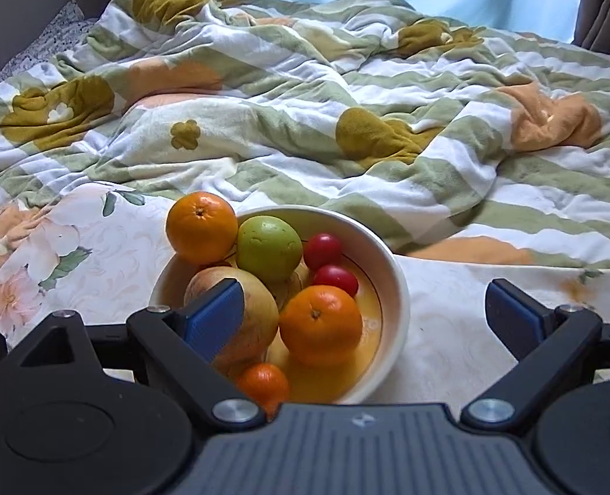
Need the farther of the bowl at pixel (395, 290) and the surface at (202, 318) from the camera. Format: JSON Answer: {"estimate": "bowl at pixel (395, 290)"}
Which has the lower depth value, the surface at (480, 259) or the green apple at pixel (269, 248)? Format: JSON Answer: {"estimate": "green apple at pixel (269, 248)"}
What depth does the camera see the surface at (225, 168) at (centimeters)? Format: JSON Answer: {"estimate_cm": 76.1}
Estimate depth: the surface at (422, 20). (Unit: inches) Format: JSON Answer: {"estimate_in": 40.3}
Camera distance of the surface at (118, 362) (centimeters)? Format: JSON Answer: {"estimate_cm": 9.0}
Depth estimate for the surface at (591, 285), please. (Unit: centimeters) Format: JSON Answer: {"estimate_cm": 31.4}
